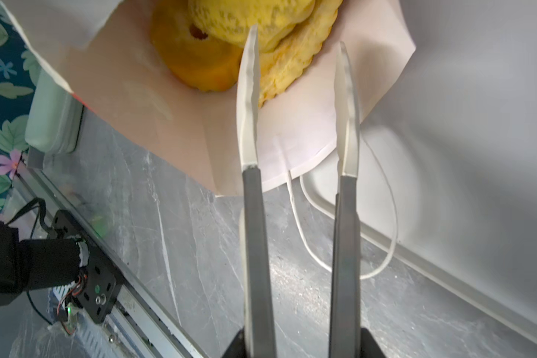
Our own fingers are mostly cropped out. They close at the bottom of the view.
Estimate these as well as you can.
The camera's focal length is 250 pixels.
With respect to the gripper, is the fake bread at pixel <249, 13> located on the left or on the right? Left
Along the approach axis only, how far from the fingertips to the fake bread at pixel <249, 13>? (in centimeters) 15.0 centimetres
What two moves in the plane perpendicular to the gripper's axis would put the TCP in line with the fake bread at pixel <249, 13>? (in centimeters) Left by 3.5 centimetres; up by 11.6 centimetres
